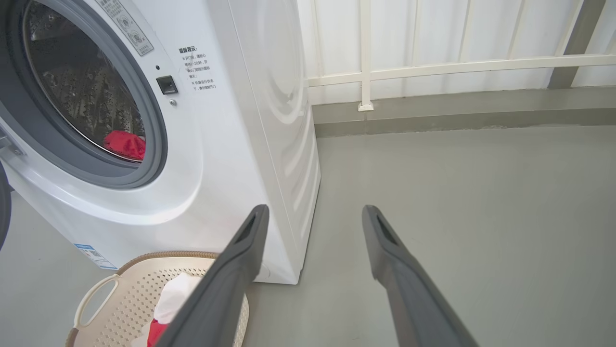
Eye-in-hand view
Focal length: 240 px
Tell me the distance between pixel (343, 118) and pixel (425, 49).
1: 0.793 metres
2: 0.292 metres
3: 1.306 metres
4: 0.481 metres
4: 0.481 metres
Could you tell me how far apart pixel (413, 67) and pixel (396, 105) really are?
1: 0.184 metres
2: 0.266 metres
1: 0.184 metres
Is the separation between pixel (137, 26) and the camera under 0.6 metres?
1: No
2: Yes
2: Yes
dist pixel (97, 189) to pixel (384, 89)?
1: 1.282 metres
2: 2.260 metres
1: 1.282 metres
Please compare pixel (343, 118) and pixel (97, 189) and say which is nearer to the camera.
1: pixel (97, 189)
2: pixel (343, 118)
1: pixel (97, 189)
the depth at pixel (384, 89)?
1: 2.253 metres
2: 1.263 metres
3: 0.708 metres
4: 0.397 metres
2: 1.263 metres
